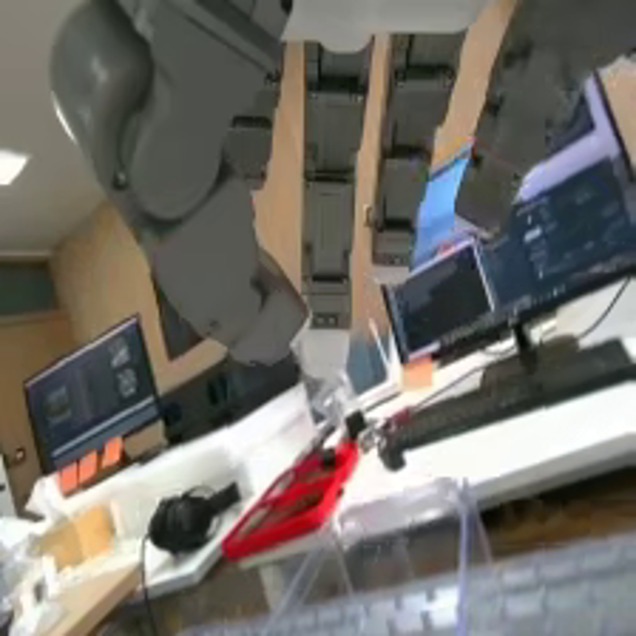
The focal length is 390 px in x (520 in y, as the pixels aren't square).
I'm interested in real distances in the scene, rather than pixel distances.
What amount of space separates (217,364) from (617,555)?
3.270ft

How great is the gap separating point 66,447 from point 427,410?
1.432 meters

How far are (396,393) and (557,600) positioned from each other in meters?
1.026

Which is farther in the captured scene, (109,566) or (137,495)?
(137,495)

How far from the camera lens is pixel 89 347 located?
1529mm

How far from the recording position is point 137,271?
11.748 ft

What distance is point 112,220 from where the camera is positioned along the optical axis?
12.056 ft

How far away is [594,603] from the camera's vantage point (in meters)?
0.210

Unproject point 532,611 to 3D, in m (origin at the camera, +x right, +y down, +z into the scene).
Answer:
(0.121, 0.129, 0.223)

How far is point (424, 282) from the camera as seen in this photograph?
94.5cm

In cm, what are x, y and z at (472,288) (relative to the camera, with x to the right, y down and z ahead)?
(34.4, -4.9, 88.7)

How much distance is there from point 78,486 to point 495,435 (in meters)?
1.512

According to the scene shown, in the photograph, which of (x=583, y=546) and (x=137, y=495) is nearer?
(x=583, y=546)

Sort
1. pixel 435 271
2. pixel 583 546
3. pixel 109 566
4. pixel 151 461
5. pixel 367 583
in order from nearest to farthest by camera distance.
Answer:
pixel 583 546 < pixel 367 583 < pixel 435 271 < pixel 109 566 < pixel 151 461

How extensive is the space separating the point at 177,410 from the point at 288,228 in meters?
1.896

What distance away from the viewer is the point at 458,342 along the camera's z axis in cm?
90.2

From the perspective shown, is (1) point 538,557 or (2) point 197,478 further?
(2) point 197,478

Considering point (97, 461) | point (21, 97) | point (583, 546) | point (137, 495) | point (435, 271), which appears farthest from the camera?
point (21, 97)

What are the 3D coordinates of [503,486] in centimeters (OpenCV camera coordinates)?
(24.3, 17.2, 51.8)

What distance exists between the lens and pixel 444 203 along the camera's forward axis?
92.1cm

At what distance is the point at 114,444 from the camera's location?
1475 millimetres

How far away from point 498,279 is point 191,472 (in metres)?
0.865

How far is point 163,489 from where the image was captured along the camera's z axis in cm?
111.8
